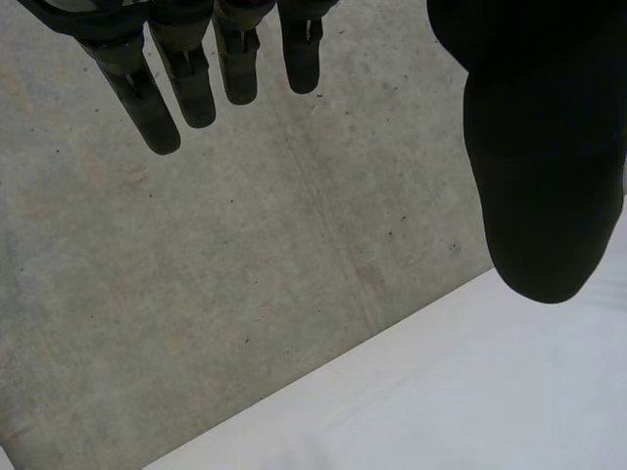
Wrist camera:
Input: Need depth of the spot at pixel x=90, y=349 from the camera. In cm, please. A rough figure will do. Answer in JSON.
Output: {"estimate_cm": 57}
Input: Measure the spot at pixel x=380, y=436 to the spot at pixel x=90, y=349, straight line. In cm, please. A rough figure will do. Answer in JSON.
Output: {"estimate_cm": 44}
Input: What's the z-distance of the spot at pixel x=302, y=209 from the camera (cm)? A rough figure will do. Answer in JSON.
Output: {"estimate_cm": 66}
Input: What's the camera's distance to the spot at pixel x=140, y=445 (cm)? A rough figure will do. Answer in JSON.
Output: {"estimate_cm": 59}
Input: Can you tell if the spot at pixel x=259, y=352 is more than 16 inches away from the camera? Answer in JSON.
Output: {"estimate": true}
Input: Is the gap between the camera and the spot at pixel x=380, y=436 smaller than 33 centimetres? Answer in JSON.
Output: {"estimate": false}
